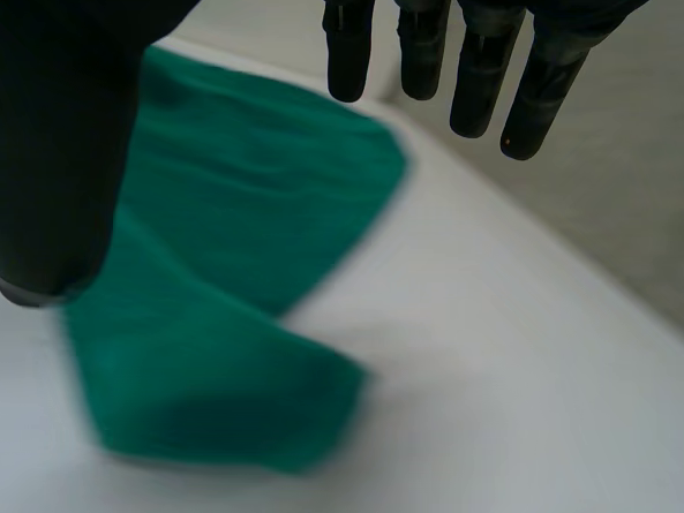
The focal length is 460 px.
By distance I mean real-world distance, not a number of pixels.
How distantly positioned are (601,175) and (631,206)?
0.200 feet

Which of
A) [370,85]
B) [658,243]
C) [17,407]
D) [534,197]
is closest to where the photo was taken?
[17,407]

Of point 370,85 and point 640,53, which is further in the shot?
point 370,85

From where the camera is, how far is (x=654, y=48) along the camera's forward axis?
60.8cm

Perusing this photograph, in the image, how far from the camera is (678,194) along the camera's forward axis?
1.932ft

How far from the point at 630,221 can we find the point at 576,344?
30.4cm

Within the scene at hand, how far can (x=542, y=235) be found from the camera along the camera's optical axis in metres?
0.672

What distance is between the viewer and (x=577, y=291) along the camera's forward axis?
0.538 metres

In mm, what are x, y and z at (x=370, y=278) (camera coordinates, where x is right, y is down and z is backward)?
(23, 17, -360)

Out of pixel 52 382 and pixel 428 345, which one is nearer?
pixel 52 382

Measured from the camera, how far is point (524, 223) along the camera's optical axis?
0.679m

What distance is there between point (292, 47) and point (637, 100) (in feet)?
1.760

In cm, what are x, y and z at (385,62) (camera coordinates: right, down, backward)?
(8.7, -38.6, -90.9)

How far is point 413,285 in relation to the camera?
0.379 meters

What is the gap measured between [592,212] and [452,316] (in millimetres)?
424

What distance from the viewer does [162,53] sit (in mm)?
589

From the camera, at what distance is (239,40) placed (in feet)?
2.405

